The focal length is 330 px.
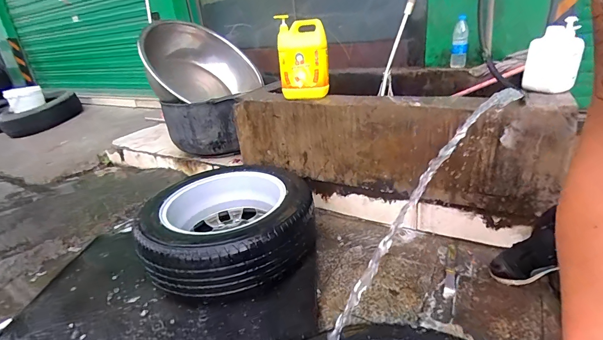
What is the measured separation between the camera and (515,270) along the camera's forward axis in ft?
3.104

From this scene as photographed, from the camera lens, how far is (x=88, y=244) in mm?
1381

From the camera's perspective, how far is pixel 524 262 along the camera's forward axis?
92.2 cm

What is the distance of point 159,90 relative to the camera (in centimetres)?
171.7

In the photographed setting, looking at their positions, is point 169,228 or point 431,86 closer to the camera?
point 169,228

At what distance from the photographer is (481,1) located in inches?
56.78

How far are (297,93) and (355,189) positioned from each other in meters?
0.455

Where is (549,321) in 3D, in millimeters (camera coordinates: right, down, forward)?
(668, 409, 877)

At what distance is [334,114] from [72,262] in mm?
1185

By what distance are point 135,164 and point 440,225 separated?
6.107 ft

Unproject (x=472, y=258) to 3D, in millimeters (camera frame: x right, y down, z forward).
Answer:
(585, 305, 1117)

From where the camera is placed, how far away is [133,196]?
1.683 meters

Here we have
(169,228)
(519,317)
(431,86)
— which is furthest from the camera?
(431,86)

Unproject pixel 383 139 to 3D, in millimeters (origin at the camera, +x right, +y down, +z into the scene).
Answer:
(297, -111, 1188)

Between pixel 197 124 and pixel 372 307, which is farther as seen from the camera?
pixel 197 124

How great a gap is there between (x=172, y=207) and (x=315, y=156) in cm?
61.0

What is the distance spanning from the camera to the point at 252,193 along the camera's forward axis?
1.420 meters

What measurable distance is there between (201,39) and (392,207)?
1.548 meters

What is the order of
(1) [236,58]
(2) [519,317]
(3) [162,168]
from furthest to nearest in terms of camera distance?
(1) [236,58] > (3) [162,168] > (2) [519,317]

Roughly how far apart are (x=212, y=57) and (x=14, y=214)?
1393 mm

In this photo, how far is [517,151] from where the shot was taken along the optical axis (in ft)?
3.206

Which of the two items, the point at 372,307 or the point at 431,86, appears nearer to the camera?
the point at 372,307

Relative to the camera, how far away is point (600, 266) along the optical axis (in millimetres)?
283
